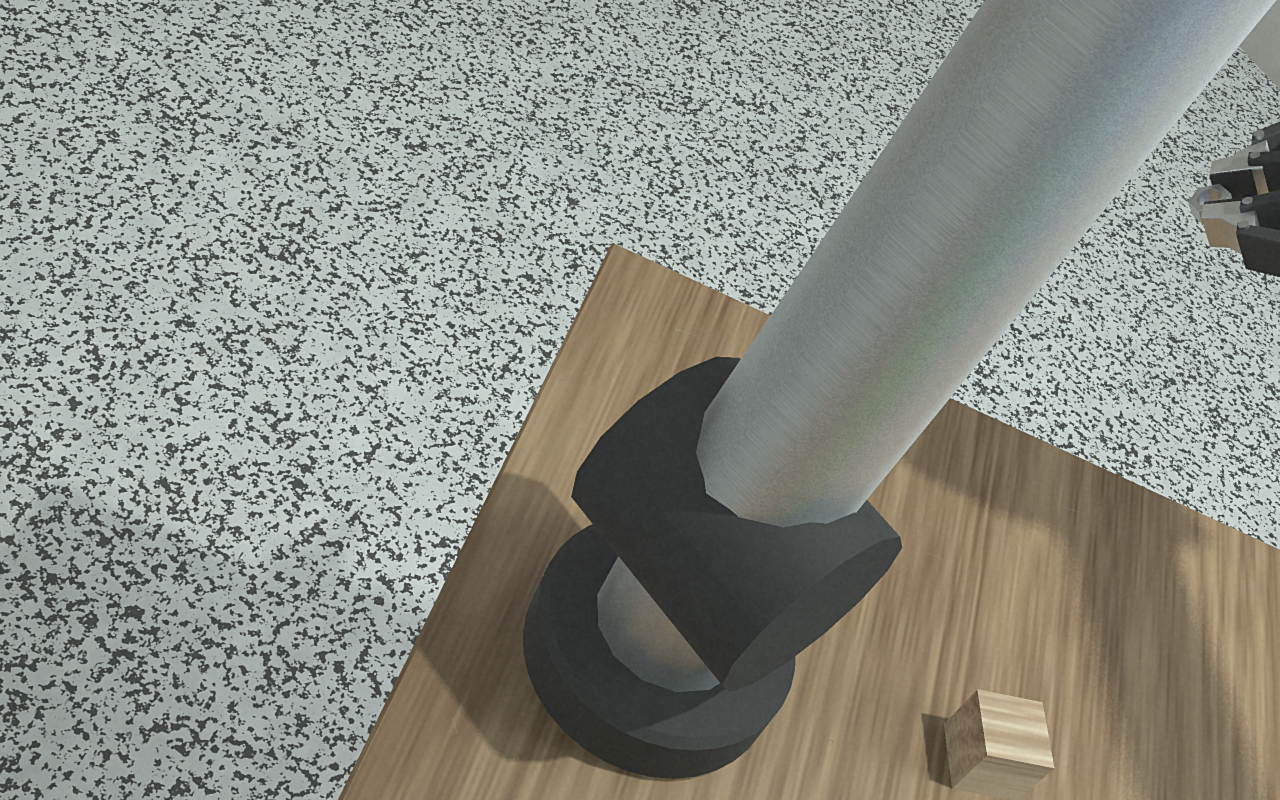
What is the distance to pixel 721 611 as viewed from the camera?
0.574 m

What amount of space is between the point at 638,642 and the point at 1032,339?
1.679m

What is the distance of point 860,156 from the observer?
2.365 meters

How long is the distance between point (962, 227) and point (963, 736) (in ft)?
1.045

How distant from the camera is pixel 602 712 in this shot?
0.638 m

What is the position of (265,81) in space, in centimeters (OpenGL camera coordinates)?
(-50.8, 43.2, -202.8)

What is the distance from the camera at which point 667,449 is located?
588 millimetres

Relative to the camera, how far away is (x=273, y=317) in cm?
176.4

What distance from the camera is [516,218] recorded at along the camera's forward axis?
6.601 ft

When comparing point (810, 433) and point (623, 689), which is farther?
point (623, 689)

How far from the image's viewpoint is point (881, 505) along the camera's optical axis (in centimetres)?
81.6

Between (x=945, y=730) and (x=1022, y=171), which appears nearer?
(x=1022, y=171)

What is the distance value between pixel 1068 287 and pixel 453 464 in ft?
3.596

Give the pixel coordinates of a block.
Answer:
[998,745]

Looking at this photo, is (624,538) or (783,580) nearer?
(783,580)

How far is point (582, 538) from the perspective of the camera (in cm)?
69.1

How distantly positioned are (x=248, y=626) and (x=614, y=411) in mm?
822

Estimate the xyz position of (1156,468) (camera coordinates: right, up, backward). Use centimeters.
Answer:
(72.7, -9.6, -210.5)
